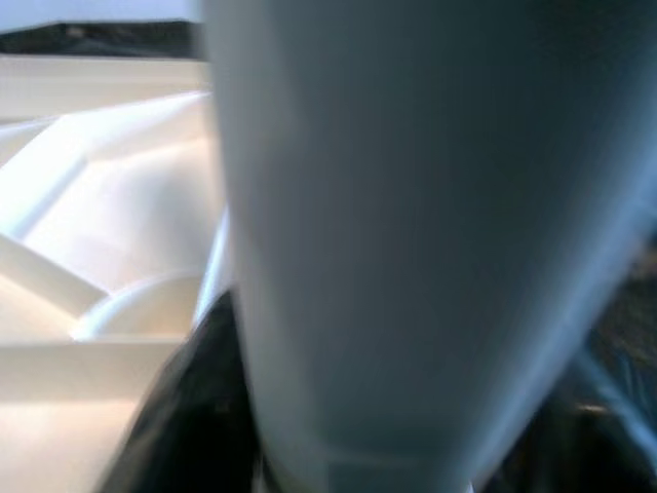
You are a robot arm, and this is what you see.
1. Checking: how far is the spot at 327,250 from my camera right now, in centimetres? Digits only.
5.5
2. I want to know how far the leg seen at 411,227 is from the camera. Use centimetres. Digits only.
5.1
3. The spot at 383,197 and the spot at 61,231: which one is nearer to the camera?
spot at 383,197
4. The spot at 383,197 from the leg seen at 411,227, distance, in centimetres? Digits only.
0.5
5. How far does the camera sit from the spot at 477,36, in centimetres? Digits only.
4.4
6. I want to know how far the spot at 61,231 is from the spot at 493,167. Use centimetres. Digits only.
19.8
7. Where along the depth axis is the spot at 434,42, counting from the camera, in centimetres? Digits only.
4.4
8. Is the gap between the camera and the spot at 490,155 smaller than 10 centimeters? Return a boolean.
True
